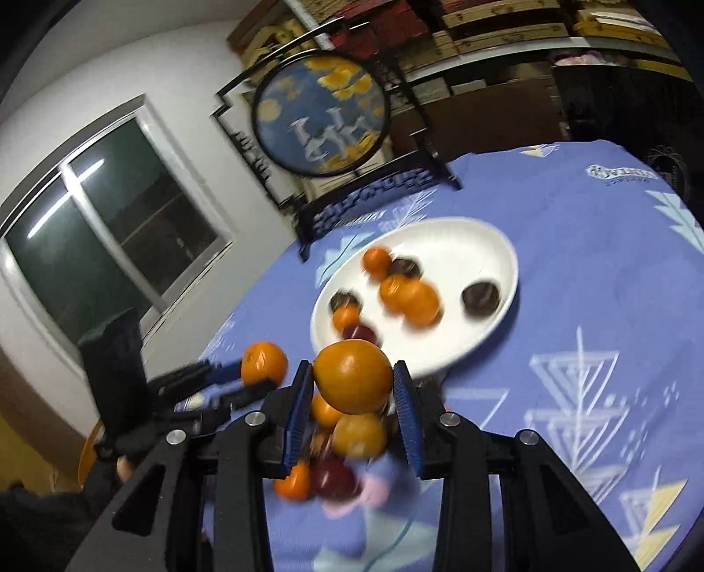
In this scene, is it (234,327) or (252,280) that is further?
(252,280)

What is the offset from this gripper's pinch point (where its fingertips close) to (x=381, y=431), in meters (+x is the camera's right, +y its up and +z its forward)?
(0.021, -0.071, 0.073)

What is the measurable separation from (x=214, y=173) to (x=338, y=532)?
5.295 ft

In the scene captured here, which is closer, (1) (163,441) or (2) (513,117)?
(1) (163,441)

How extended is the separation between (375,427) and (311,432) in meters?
0.07

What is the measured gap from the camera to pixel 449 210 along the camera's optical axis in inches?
18.00

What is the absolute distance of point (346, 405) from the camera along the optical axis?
0.365 ft

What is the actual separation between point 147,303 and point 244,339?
42.18 inches

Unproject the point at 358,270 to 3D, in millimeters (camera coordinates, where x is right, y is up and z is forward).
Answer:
(6, 44, 408)

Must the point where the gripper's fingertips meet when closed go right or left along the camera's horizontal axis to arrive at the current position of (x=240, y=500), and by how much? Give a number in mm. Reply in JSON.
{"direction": "left", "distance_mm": 28}

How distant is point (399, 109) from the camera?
41.25 inches

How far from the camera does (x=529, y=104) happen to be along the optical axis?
723 mm

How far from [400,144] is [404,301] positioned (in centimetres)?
119.9

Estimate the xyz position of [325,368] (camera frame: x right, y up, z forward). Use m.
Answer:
(-0.012, -0.030, 0.115)

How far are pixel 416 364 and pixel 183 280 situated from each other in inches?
55.10

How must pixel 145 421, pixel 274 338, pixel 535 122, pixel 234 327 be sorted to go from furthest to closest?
pixel 535 122, pixel 234 327, pixel 274 338, pixel 145 421

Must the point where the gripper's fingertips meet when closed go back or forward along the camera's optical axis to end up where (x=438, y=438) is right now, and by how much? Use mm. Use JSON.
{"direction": "back", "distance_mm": 57}

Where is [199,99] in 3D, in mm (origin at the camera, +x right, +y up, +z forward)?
(-922, 1193, 1076)

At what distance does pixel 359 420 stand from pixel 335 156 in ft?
1.76

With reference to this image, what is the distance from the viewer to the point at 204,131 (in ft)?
3.79

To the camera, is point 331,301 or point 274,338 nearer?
point 331,301

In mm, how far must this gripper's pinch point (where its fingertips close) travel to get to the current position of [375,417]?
105

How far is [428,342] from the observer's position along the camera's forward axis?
26.8 cm

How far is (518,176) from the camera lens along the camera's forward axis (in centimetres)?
42.2

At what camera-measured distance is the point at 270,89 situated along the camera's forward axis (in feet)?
1.43

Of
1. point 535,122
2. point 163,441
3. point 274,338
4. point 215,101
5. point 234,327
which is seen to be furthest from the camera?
point 215,101

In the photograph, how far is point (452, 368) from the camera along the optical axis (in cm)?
23.9
